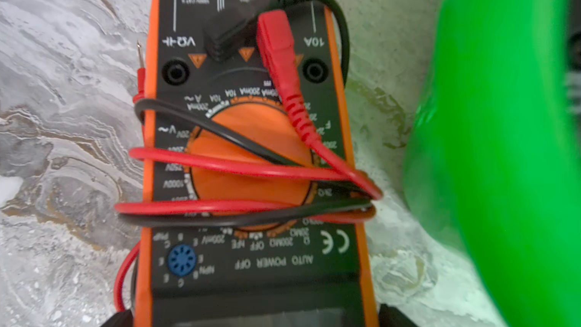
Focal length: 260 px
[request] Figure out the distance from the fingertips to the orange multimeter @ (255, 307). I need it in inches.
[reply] 0.7
